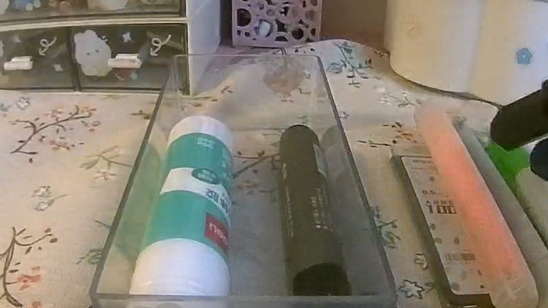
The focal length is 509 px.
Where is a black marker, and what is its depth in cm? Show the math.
Pixel: (312, 207)
Edges: (282, 218), (330, 208)
Size in pixels = √((330 - 282)² + (218 - 208)²) = 49 px
Actual size ≈ 1.7 cm
Distance = focal length · actual size / size in pixels = 509 · 1.7 / 49 = 17.7 cm
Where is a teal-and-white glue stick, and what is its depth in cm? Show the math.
Pixel: (190, 222)
Edges: (152, 205), (231, 206)
Size in pixels = √((231 - 152)² + (206 - 205)²) = 79 px
Actual size ≈ 2.5 cm
Distance = focal length · actual size / size in pixels = 509 · 2.5 / 79 = 16.1 cm
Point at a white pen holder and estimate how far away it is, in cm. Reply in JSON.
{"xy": [471, 31], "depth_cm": 27.4}
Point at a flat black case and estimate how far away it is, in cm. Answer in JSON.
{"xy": [442, 228], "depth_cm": 18.9}
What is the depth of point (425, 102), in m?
0.301
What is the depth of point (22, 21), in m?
0.276
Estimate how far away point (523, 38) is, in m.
0.259
